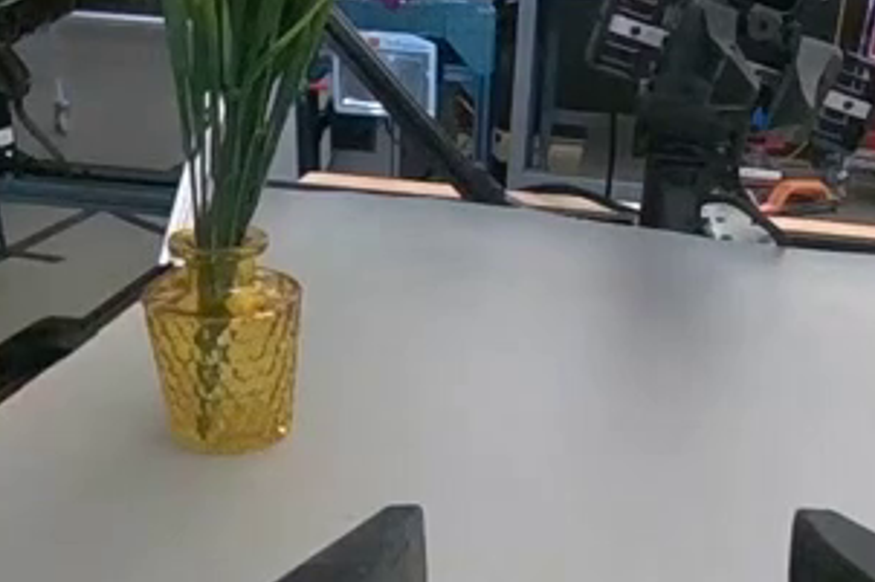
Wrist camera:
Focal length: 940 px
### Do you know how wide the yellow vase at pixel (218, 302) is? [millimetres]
66 mm

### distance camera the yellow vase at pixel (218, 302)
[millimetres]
434 mm

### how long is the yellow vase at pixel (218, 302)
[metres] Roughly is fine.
0.10 m

